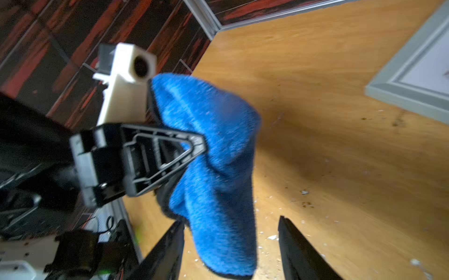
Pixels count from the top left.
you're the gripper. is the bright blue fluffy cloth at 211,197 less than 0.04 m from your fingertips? Yes.
